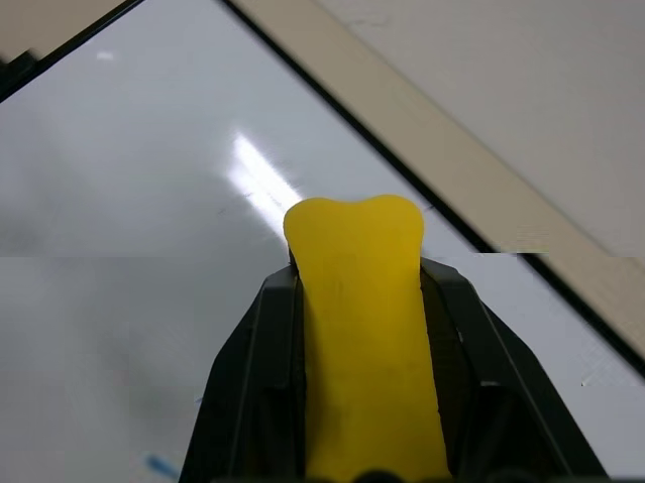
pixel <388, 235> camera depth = 97 mm
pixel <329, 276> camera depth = 90 mm
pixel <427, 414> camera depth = 78 mm
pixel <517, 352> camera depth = 67 mm
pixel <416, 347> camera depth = 84 mm
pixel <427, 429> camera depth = 76 mm
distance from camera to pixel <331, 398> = 78 mm
